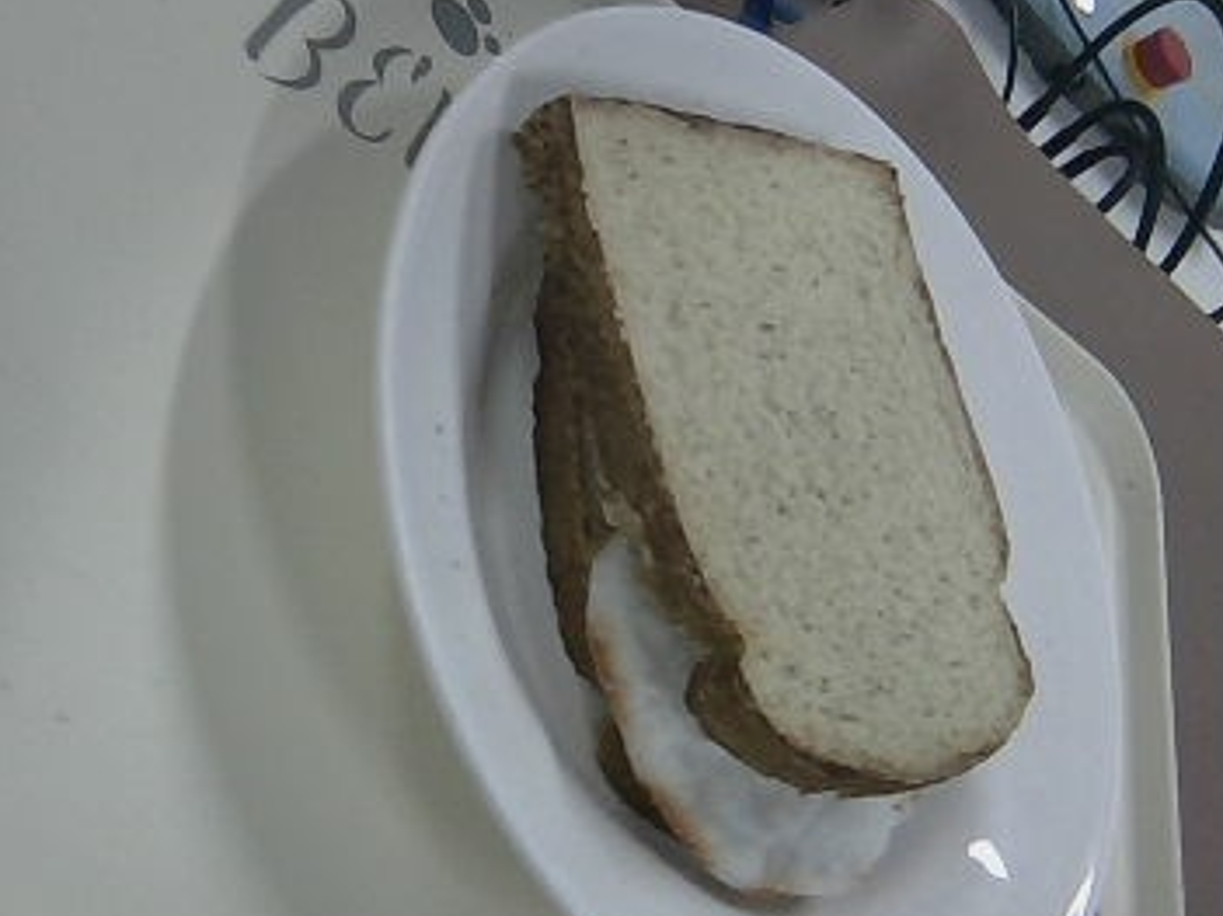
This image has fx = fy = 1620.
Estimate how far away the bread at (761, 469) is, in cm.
31.3
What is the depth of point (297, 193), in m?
0.286
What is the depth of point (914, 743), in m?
0.290
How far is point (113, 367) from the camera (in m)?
0.252
